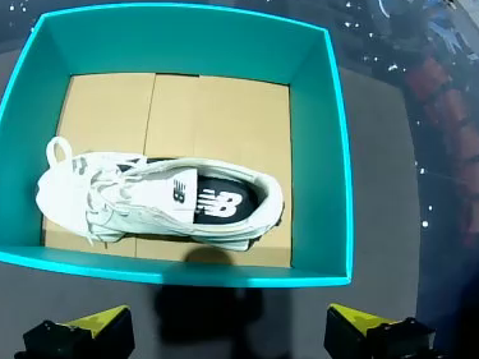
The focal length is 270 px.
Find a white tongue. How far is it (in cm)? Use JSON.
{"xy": [170, 193], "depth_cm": 25.3}
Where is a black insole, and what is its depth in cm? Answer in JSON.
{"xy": [228, 201], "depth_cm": 30.6}
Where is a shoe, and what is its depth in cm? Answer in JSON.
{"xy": [105, 197], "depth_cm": 24.7}
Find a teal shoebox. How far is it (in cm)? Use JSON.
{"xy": [139, 37], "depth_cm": 28.4}
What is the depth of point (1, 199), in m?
0.215
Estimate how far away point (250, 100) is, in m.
0.380
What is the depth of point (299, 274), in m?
0.257
